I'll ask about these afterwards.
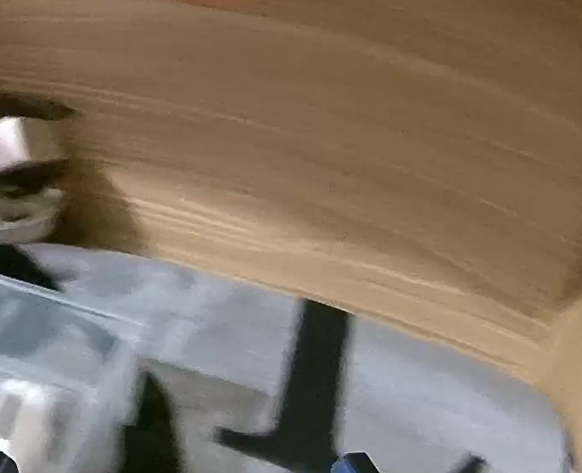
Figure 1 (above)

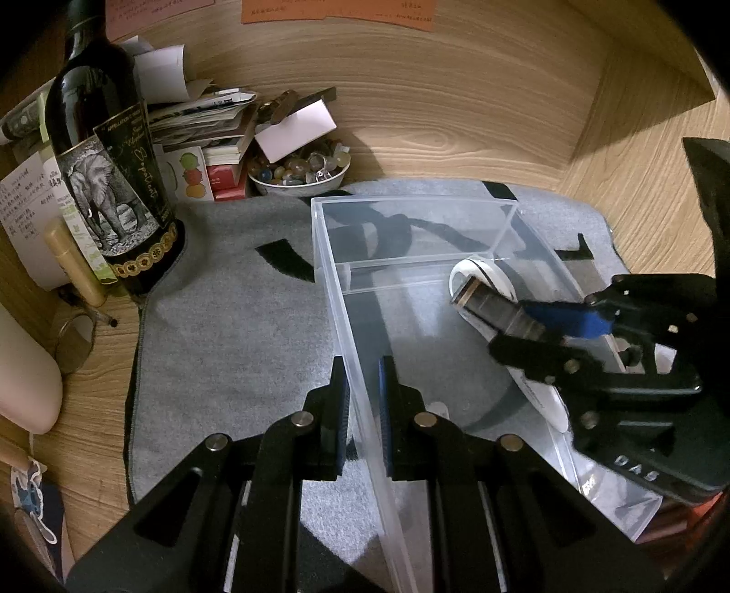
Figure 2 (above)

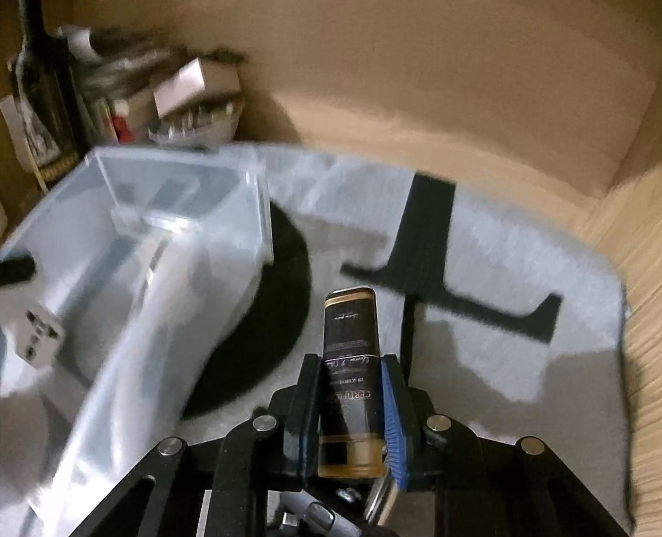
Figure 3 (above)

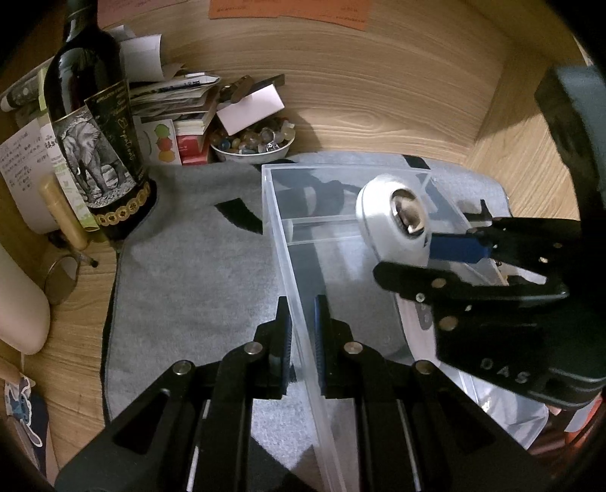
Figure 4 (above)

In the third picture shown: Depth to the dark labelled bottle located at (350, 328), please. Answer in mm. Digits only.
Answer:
120
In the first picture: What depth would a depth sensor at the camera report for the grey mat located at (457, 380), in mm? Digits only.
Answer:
356
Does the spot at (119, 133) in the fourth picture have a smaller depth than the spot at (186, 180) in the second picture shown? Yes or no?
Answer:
yes
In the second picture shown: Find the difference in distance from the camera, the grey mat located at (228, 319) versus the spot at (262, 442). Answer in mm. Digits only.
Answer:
122
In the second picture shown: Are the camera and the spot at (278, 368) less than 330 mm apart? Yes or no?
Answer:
yes
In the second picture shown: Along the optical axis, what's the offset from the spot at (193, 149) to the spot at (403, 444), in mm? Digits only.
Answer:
-103
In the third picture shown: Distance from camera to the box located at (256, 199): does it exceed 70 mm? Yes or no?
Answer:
yes
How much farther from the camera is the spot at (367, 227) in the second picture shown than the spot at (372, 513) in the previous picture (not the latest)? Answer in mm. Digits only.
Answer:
75
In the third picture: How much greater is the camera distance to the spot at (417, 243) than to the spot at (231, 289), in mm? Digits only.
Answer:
37
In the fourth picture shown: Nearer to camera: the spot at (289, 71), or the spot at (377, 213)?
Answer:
spot at (377, 213)
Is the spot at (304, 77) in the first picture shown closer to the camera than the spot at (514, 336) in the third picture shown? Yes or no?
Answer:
no
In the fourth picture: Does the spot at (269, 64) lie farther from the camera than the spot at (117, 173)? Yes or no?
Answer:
yes
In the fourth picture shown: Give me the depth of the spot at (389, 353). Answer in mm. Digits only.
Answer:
161
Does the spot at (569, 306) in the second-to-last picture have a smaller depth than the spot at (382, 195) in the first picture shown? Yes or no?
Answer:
yes
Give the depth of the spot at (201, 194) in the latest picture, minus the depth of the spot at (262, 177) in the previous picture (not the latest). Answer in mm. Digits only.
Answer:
67
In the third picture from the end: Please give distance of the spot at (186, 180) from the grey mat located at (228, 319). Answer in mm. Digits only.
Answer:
130
